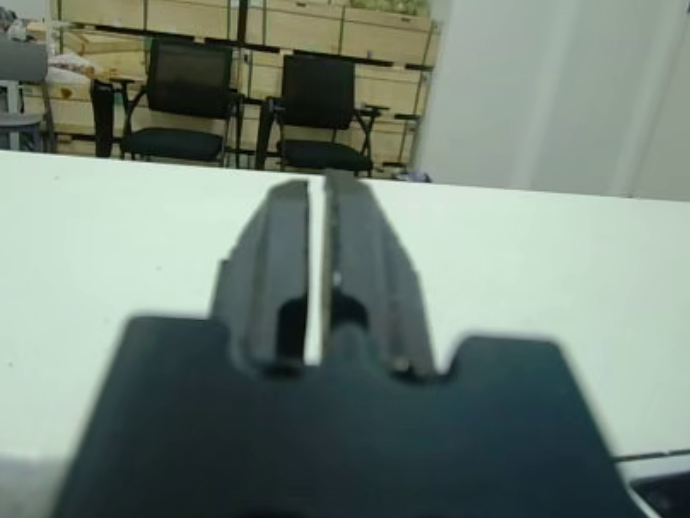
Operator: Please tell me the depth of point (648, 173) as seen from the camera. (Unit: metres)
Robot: 2.58
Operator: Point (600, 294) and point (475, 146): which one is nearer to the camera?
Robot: point (600, 294)
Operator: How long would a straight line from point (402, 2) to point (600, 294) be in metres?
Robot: 2.62
